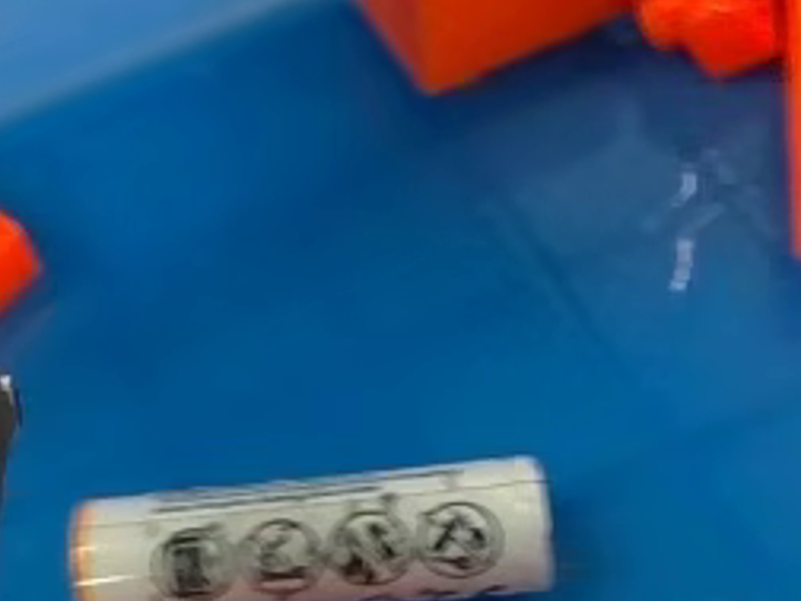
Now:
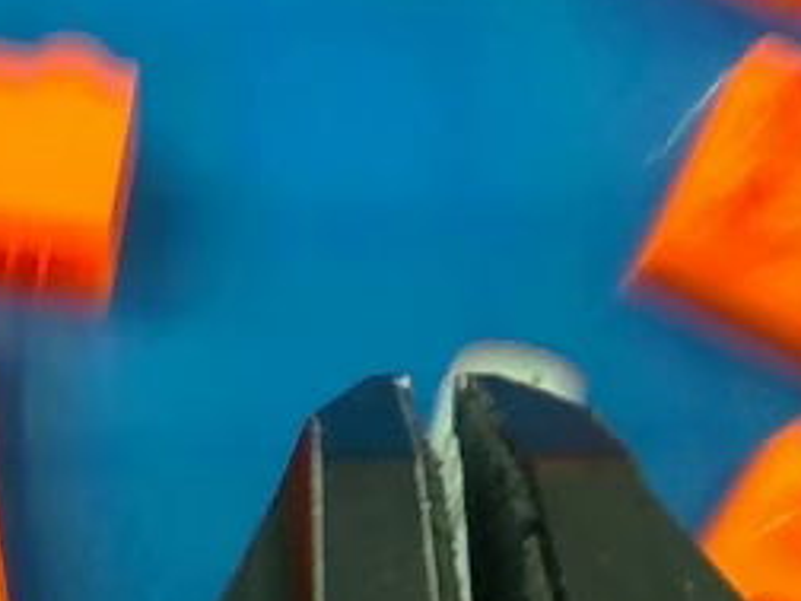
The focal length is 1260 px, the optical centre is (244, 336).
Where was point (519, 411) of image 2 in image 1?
on the gripper
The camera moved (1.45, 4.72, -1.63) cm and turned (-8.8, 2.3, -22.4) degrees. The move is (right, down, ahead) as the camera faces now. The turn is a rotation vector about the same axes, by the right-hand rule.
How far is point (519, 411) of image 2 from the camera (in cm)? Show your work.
In image 1: it moves with the camera, so can't triangulate
Depth by eye ≈ 8.5 cm
